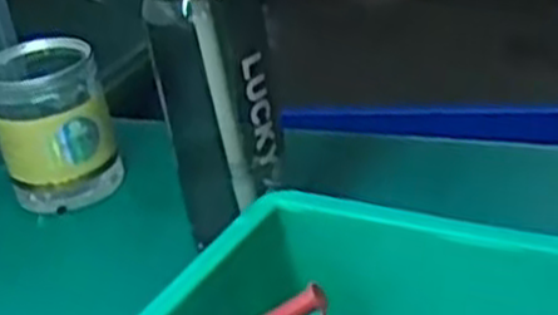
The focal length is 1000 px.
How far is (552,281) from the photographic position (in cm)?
50.6

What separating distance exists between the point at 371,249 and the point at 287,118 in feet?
3.711

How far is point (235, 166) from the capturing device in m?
0.648

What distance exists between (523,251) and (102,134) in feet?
1.190

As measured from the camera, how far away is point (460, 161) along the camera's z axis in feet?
2.529

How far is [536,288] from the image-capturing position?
0.514 meters

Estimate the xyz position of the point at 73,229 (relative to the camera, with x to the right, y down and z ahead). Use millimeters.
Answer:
(-151, 53, 756)

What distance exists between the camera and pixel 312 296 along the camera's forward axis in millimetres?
541

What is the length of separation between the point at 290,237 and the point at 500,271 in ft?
0.417

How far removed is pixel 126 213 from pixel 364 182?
0.632 feet

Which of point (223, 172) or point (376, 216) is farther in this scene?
point (223, 172)

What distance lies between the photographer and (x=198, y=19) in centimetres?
59.9

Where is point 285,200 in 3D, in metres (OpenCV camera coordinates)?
(0.004, 0.025, 0.579)

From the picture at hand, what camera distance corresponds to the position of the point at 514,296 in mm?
525

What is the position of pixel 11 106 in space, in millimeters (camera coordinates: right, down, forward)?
(-188, -37, 723)

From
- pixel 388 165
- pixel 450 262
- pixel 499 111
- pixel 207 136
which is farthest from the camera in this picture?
pixel 499 111

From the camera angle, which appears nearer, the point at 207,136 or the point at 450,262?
the point at 450,262

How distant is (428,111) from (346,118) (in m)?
0.137

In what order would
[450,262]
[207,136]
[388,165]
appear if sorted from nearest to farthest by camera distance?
[450,262], [207,136], [388,165]

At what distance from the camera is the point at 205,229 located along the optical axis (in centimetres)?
67.5

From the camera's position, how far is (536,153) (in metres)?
0.746

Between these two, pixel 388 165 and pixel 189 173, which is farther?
pixel 388 165

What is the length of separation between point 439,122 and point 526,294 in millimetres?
1126
